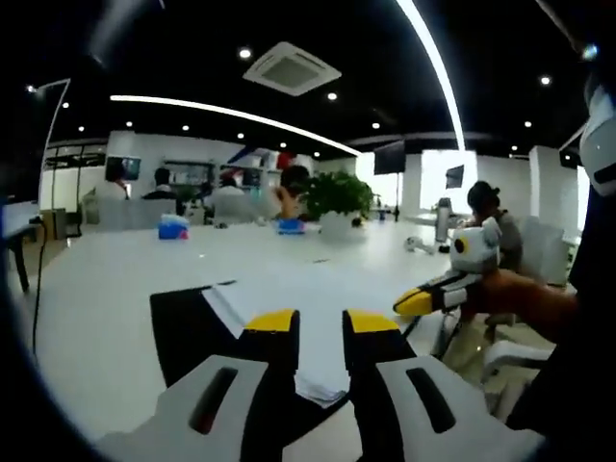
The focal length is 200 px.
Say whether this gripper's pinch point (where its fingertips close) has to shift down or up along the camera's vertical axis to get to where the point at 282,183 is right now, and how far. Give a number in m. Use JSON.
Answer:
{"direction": "up", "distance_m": 0.364}

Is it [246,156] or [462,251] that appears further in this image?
[246,156]

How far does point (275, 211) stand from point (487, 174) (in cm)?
534.8

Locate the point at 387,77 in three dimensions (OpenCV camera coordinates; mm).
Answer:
(1092, -2300, 2424)

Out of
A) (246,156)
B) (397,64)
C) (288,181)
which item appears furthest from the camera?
(246,156)

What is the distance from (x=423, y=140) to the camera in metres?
4.66

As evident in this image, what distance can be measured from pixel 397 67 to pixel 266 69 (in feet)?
6.00

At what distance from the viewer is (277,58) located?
169.2 cm

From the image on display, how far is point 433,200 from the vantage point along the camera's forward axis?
4.60 m

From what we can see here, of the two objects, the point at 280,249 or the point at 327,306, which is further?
the point at 280,249

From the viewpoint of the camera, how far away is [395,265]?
1.817ft

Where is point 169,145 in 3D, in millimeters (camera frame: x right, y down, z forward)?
(-3624, -1953, 3765)

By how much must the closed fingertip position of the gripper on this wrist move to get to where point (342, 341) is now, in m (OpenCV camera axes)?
(0.033, 0.091, 0.096)

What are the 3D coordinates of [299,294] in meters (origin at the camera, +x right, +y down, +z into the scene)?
(-0.031, 0.122, 0.349)

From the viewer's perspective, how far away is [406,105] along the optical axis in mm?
3242

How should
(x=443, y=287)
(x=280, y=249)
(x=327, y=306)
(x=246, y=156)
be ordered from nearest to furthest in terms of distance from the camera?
(x=443, y=287) < (x=327, y=306) < (x=280, y=249) < (x=246, y=156)

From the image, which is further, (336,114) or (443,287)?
(336,114)

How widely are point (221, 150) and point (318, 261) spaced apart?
5.50m

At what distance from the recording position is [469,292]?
0.668ft

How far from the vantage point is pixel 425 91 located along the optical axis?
2.59m

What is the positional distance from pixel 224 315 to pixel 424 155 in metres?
5.82

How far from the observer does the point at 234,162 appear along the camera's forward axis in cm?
510.9

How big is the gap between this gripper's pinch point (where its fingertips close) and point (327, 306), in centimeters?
20.0

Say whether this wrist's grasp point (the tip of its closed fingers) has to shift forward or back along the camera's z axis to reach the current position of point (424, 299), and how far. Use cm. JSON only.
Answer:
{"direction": "forward", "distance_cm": 9.7}

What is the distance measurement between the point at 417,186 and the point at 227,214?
462.1 cm

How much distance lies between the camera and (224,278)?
1.273 feet

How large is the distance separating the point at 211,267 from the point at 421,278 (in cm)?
51.0
